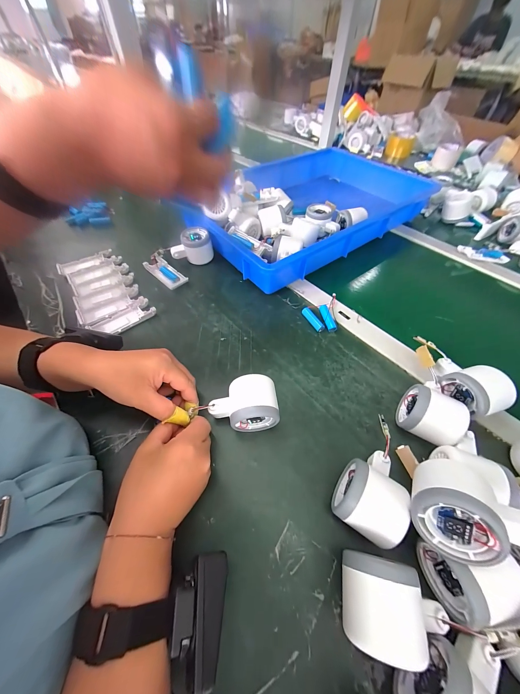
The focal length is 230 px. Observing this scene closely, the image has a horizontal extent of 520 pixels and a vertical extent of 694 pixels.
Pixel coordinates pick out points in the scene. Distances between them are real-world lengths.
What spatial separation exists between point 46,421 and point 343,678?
34.2cm

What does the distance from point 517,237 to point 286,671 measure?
0.800m

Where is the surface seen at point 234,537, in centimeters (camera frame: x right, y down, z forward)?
(-2.6, 19.4, 23.7)

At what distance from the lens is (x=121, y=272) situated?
1.518 feet

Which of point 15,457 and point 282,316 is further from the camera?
point 282,316

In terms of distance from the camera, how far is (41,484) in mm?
193

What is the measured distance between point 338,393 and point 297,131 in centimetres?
116.6

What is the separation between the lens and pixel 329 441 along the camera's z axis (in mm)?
294

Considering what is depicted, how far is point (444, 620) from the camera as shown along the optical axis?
187 mm

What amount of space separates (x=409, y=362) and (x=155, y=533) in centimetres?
37.3

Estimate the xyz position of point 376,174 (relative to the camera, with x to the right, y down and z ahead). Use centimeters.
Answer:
(33.3, -49.5, 66.7)

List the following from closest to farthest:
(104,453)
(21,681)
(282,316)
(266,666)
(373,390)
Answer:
(21,681)
(266,666)
(104,453)
(373,390)
(282,316)

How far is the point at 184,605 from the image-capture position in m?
0.172

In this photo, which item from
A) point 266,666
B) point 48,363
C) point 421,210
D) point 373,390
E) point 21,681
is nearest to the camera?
point 21,681

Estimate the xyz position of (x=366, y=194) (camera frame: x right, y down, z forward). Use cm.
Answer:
(31.1, -44.5, 67.8)

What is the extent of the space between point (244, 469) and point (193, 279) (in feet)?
1.190

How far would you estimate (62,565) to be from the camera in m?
0.170

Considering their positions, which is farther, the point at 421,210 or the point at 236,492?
the point at 421,210

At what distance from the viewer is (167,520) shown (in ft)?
0.665

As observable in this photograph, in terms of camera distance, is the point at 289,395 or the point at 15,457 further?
the point at 289,395

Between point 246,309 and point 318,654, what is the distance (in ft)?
1.309

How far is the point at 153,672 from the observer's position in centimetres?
16.6

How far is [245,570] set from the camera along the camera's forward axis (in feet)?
0.731
